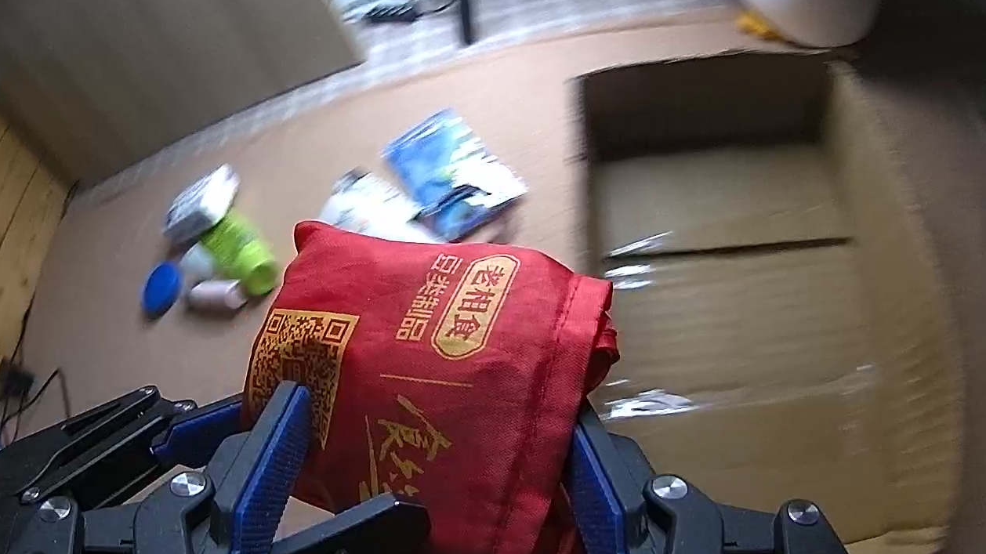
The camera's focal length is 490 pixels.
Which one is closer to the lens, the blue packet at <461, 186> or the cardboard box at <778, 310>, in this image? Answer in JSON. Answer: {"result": "cardboard box"}
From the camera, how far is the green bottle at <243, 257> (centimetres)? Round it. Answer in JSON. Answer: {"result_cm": 36}
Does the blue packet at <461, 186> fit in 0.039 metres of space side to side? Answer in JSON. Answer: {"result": false}
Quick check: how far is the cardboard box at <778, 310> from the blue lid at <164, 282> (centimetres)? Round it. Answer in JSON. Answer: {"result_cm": 48}
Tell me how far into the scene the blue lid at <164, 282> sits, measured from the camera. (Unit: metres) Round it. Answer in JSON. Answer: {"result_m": 0.42}
